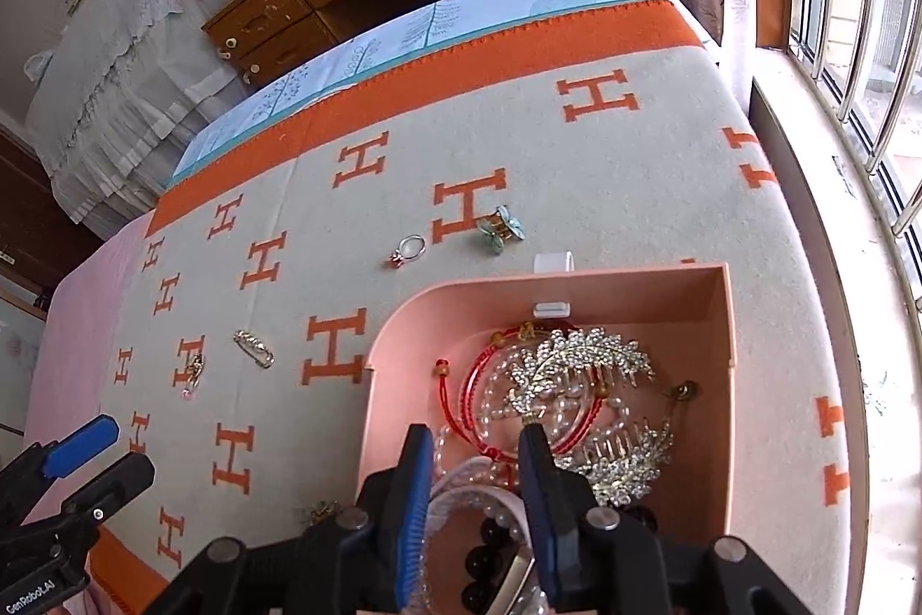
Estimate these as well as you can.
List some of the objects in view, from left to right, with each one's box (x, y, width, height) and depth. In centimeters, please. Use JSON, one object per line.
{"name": "gold hair clip", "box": [233, 330, 41, 39], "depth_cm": 26.7}
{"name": "red string bracelet", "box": [435, 323, 169, 143], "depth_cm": 18.1}

